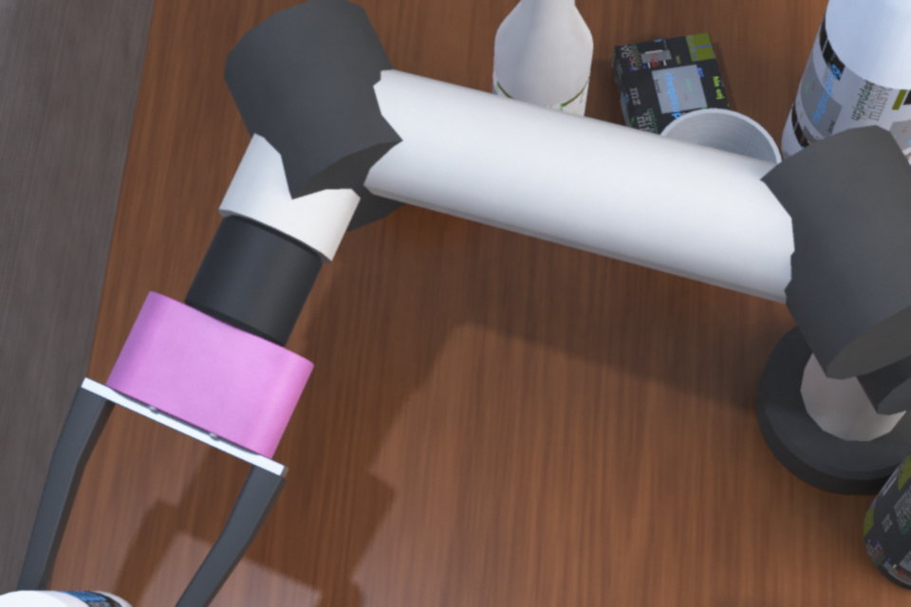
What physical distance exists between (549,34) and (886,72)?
19.8 centimetres

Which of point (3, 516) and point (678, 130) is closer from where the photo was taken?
point (678, 130)

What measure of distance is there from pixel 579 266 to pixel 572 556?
198 mm

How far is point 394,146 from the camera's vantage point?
90.5cm

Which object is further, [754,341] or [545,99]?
[754,341]

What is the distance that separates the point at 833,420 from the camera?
107.9 cm

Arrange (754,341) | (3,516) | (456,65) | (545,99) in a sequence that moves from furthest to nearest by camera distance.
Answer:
(3,516) → (456,65) → (754,341) → (545,99)

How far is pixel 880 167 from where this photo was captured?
84.7cm

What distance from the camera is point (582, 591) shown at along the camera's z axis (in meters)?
1.093

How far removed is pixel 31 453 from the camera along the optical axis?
65.09 inches

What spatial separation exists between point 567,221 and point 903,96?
289 millimetres

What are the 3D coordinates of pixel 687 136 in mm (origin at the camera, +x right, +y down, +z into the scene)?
(150, -108, 1152)

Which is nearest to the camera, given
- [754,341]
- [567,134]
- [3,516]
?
[567,134]

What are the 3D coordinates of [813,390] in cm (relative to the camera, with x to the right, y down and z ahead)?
(21.6, 5.2, 108.0)

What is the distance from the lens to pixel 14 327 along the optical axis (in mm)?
1562

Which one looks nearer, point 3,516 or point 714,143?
point 714,143

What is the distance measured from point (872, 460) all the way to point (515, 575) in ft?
0.751

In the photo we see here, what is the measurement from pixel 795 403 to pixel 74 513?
0.453m

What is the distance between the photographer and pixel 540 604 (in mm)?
1089

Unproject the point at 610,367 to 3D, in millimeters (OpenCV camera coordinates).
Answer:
(100, 41, 1152)

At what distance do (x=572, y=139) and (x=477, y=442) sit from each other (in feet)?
0.990

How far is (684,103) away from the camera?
1200 millimetres

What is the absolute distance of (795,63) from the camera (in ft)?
4.084
